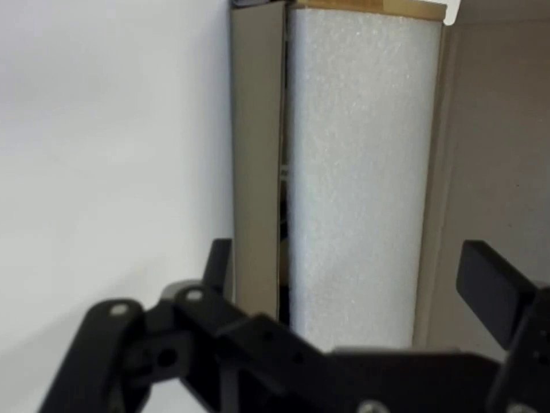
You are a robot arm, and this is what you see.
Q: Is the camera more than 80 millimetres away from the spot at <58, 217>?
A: Yes
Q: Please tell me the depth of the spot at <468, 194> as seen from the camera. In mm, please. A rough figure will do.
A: 262 millimetres
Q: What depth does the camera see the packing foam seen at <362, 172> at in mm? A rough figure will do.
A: 239 millimetres
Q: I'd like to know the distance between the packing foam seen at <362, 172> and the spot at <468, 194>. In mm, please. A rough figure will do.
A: 74 millimetres
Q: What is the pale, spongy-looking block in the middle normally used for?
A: It is normally used to cushion and protect items during packing or shipping.
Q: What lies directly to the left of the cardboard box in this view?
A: A plain white surface is to the left of the cardboard box.
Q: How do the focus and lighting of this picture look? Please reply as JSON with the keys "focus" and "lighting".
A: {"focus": "slightly soft", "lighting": "bright"}
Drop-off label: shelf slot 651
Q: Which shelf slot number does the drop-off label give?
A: Slot 651
